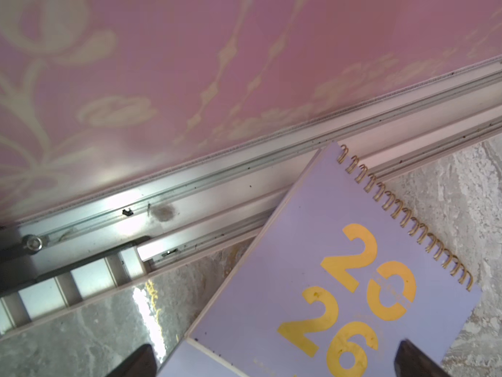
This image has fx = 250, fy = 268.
how far r the fingers from the spiral binding
[A] 4.4 in [B] 2.0 in [C] 6.5 in [D] 3.0 in

[A] 4.4 in

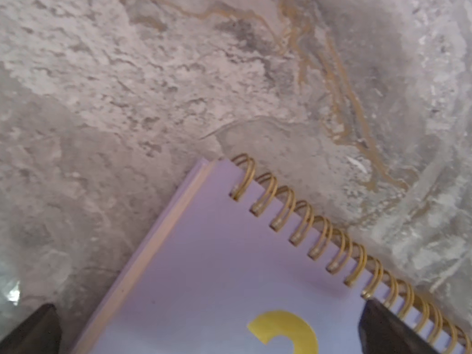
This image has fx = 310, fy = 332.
how far r the fingers from the spiral binding
[A] 0.7 in [B] 2.2 in [C] 1.3 in [D] 3.9 in

[B] 2.2 in

